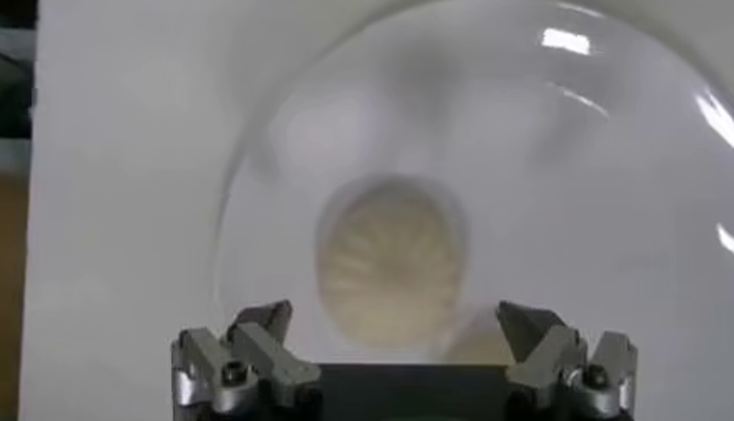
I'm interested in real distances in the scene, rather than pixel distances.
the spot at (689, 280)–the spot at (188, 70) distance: 0.32m
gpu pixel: Not in view
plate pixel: (614, 143)
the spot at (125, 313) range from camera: 0.32m
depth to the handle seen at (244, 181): Handle not found
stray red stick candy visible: Nope
